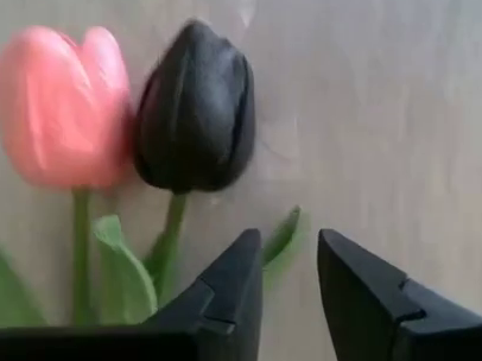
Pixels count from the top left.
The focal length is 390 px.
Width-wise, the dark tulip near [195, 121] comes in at 0.031 meters.
